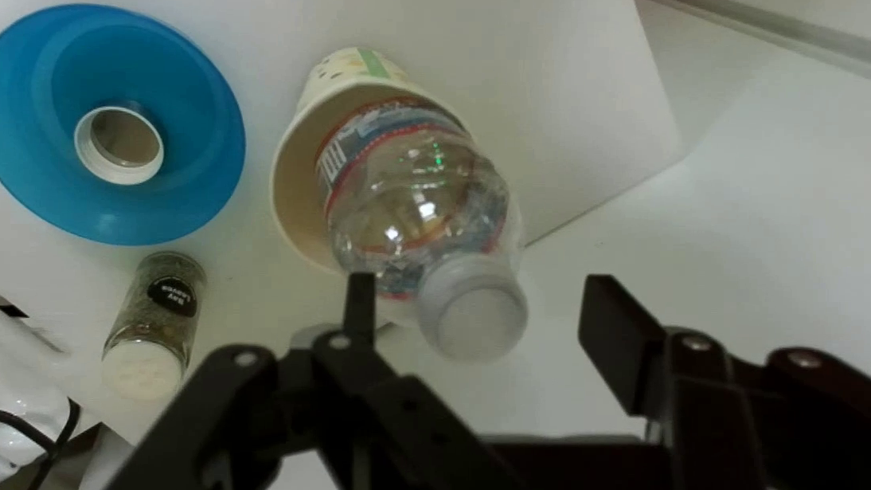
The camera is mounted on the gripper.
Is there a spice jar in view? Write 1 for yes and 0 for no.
1
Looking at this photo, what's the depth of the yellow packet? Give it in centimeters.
This photo doesn't show any yellow packet.
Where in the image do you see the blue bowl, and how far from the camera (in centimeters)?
(200,173), 32 cm
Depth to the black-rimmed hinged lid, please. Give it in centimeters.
I can't answer that: there isn't a black-rimmed hinged lid in the photo.
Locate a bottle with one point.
(407,185)
